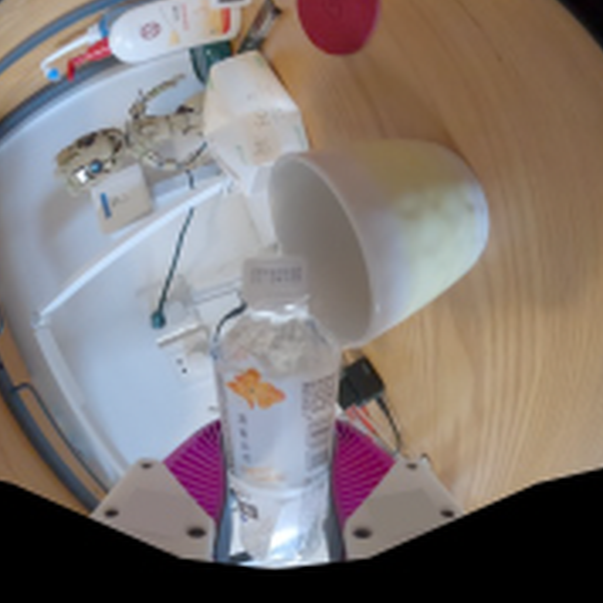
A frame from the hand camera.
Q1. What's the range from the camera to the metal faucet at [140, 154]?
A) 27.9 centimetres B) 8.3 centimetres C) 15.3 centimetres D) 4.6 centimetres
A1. A

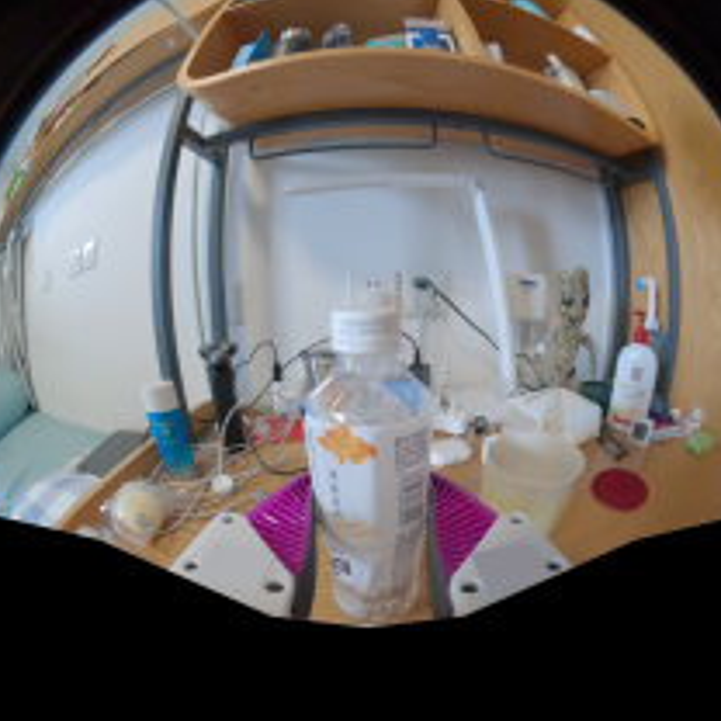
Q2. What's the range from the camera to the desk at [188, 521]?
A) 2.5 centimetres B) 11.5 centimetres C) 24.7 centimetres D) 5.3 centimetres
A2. C

